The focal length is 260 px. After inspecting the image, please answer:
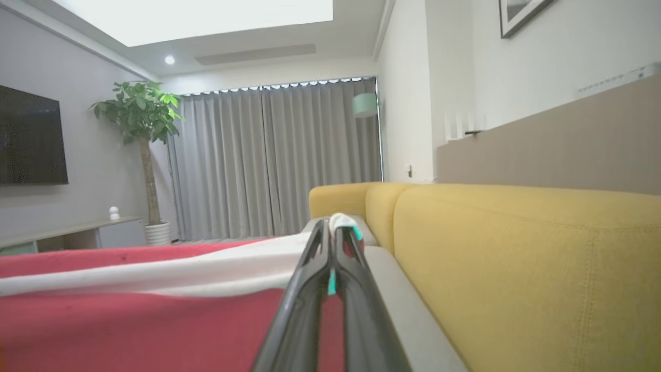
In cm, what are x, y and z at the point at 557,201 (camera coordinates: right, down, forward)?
(37.9, -0.8, 41.5)

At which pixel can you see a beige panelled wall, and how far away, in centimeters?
(542, 149), 72.7 centimeters

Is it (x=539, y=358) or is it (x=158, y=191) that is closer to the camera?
(x=539, y=358)

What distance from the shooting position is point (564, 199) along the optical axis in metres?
0.414

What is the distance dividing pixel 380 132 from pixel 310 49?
1.310 metres

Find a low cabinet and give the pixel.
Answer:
(77,234)

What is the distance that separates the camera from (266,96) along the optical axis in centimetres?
338.7

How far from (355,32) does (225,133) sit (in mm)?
2047

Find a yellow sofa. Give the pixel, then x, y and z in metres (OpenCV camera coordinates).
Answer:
(517,248), at (0.309, 0.069, 0.418)

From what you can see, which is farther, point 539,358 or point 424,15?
point 424,15

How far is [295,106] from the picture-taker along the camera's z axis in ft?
11.091

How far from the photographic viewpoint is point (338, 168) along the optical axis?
11.234 feet

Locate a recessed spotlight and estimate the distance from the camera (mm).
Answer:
[169,60], 3052 mm

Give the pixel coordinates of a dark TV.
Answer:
[31,137]

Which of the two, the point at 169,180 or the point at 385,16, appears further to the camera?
the point at 169,180

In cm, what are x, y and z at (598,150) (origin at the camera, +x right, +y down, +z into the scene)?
(61.3, -12.9, 55.6)

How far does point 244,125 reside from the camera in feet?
11.252

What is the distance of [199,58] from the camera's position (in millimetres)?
3069

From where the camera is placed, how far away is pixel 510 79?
46.72 inches

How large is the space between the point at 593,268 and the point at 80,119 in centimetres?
345.9

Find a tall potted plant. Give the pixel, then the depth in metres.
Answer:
[139, 114], 2.615 metres

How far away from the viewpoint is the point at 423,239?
2.894 ft

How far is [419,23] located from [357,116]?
1.393 m
